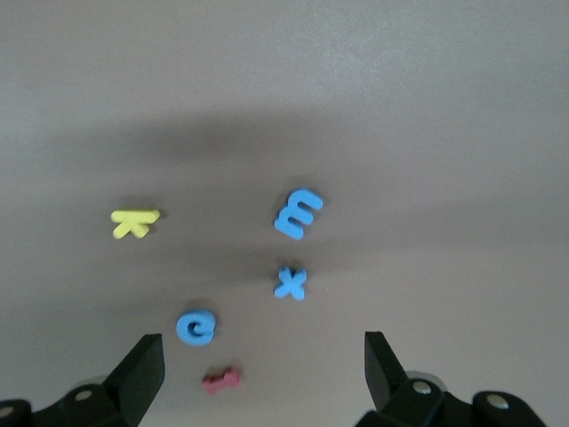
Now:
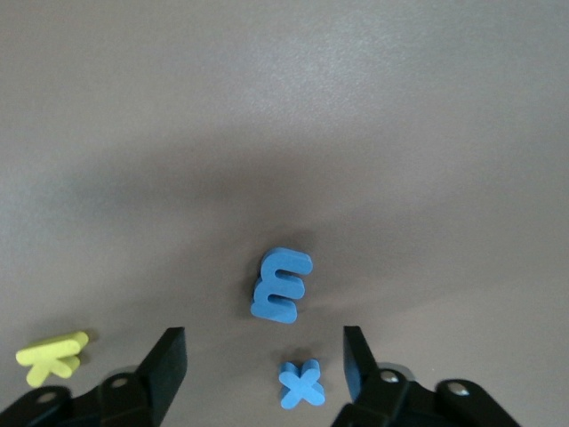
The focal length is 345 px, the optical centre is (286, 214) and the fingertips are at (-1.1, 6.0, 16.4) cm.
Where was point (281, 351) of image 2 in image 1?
[284, 257]
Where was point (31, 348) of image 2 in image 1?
[123, 210]
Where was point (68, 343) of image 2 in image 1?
[148, 214]
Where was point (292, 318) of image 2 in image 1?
[299, 236]
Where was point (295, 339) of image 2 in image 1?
[296, 252]
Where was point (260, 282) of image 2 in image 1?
[285, 207]
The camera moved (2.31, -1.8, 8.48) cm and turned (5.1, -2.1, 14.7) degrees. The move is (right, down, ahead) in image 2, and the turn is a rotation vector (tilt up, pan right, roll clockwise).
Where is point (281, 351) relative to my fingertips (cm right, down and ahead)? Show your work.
Match in image 1: (284, 257)
Lens distortion: small
Without the rotation = (284, 257) rotated by (-5.1, 2.1, -14.7) degrees = (312, 286)
Shift in y = 286 - 351 = -65 px
Pixels from centre = 286 - 214 = 72 px
Depth = (focal length * move down - pixels from centre * move ahead) / shift = (345 * (-1.8) - 72 * 8.48) / (-65) = (-621 - 610.56) / (-65) = -1231.56 / (-65) = 18.9 cm
Right of the camera = (x - centre x) * depth / focal length = (281 - 286) * 18.9 / 345 = -0.3 cm
Down from the camera = (y - centre y) * depth / focal length = (351 - 214) * 18.9 / 345 = 7.5 cm
From the fingertips = (right, down, depth) - fingertips = (-0.3, 7.5, 18.9) - (-1.1, 6.0, 16.4) = (0.8, 1.5, 2.5) cm
Would the fingertips close on that exact spot? no
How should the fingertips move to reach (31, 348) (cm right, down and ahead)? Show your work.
Match in image 1: (123, 210)
Lens distortion: small
Without the rotation = (123, 210) rotated by (-5.1, 2.1, -14.7) degrees = (145, 280)
Shift in x = 145 - 31 = 114 px
Pixels from centre = 145 - 286 = -141 px
Depth = (focal length * move right - pixels from centre * move ahead) / shift = (345 * 2.31 - (-141) * 8.48) / 114 = (796.95 - (-1195.68)) / 114 = 1992.63 / 114 = 17.5 cm
Right of the camera ~ -13.1 cm
Down from the camera ~ 6.8 cm
From the fingertips = (right, down, depth) - fingertips = (-13.1, 6.8, 17.5) - (-1.1, 6.0, 16.4) = (-12.0, 0.8, 1.1) cm
Would the fingertips close on that exact spot? no
